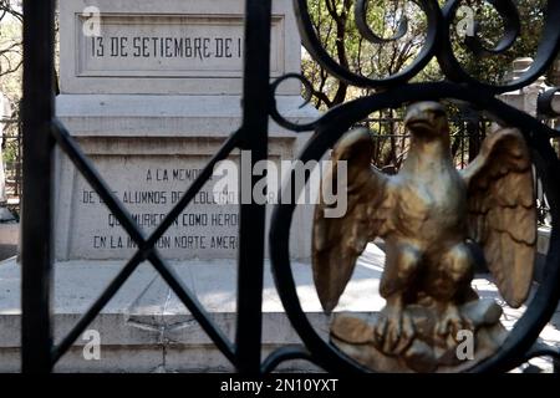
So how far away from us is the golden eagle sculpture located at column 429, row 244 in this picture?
110.5 centimeters

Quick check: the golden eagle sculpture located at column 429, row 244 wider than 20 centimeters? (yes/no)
yes

